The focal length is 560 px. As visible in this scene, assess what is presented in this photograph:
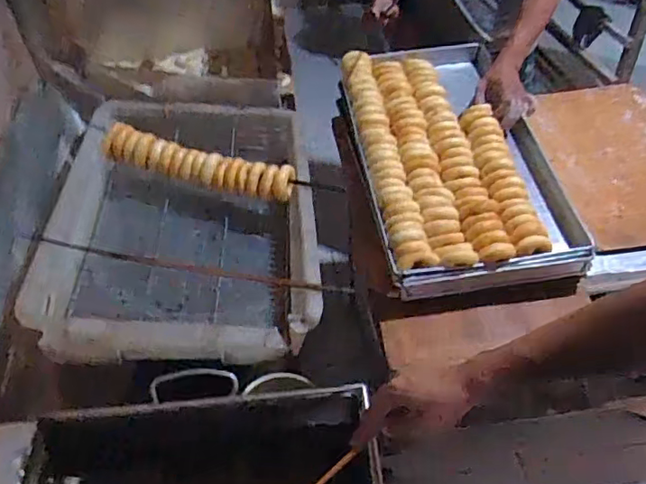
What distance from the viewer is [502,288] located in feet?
3.407

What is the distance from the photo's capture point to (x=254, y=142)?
55.29 inches

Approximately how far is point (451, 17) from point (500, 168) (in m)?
0.604

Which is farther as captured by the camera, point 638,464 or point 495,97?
point 638,464

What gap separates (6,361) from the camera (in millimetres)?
990

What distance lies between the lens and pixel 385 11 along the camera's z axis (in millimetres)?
1480

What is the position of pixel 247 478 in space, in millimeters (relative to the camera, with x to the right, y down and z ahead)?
(-113, 355, 843)

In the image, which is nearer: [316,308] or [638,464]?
[316,308]

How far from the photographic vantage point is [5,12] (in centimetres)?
112.7

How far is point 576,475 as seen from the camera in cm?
161.7

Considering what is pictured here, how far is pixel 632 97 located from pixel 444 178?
0.741 meters

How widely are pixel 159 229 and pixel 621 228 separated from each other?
38.90 inches

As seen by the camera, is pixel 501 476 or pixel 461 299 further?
pixel 501 476

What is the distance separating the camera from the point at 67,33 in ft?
4.073

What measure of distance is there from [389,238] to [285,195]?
262 mm

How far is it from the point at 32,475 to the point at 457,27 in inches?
55.87

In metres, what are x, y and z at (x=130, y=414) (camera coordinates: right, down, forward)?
(-0.276, 0.248, 0.803)

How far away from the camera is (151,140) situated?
120.8 centimetres

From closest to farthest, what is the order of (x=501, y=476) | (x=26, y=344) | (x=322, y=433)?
(x=322, y=433)
(x=26, y=344)
(x=501, y=476)

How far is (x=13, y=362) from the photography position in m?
1.003

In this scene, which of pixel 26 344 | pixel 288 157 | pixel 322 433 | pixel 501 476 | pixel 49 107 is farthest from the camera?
pixel 501 476

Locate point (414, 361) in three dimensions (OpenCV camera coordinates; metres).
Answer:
(0.154, 0.201, 0.939)

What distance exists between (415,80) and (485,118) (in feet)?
0.669
